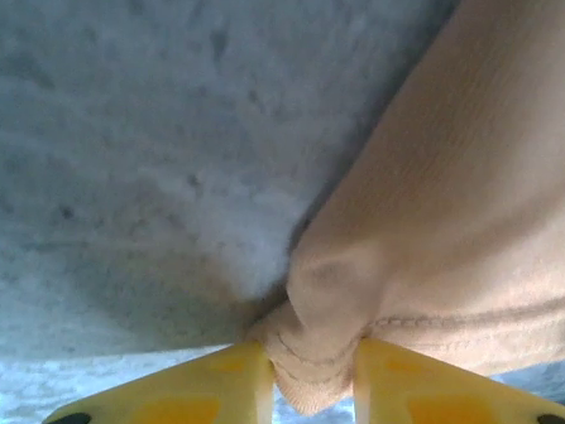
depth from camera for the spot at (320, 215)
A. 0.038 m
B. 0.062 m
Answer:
B. 0.062 m
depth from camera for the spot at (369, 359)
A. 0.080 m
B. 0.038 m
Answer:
A. 0.080 m
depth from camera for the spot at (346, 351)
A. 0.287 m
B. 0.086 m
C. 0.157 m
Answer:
B. 0.086 m
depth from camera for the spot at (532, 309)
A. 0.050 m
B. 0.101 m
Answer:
B. 0.101 m
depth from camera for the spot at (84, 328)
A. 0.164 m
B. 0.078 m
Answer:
B. 0.078 m
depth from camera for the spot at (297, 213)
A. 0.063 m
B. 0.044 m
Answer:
A. 0.063 m
